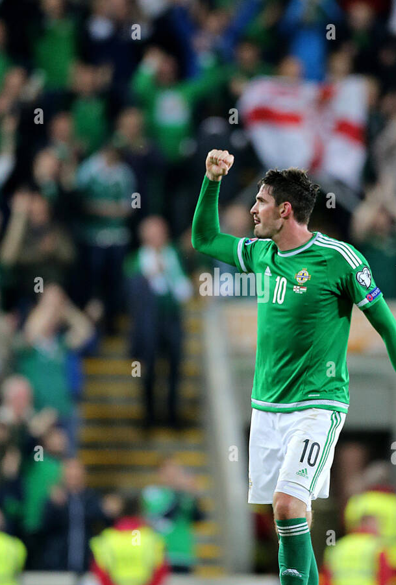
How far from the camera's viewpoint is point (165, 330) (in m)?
14.5

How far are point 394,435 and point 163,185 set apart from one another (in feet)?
11.1

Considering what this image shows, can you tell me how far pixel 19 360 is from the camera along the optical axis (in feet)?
46.9

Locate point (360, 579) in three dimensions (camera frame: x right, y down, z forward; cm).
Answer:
(135, 239, 1267)

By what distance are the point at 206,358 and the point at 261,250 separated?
717 cm

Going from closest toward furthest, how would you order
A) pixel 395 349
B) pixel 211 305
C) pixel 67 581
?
pixel 395 349 < pixel 67 581 < pixel 211 305

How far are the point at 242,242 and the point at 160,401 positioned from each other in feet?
22.4

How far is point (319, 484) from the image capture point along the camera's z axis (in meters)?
7.70

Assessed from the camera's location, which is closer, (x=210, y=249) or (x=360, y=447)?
(x=210, y=249)

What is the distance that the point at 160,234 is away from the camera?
14476mm

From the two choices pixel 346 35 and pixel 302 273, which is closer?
pixel 302 273

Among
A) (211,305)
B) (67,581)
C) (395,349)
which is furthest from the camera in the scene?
(211,305)

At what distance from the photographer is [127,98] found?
52.1 feet

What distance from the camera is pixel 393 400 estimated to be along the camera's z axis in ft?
50.2

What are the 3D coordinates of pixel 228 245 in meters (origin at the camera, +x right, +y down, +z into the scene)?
(0.16, -0.25, 8.16)

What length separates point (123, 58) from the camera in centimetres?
1619

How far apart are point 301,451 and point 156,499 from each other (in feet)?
19.8

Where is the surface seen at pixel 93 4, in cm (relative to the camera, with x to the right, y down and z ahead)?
(-114, -313, 1672)

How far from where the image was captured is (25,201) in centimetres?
1507

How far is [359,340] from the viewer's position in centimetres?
1521

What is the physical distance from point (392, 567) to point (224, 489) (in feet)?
6.03

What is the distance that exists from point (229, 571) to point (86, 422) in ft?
7.81

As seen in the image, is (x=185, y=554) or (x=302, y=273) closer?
(x=302, y=273)
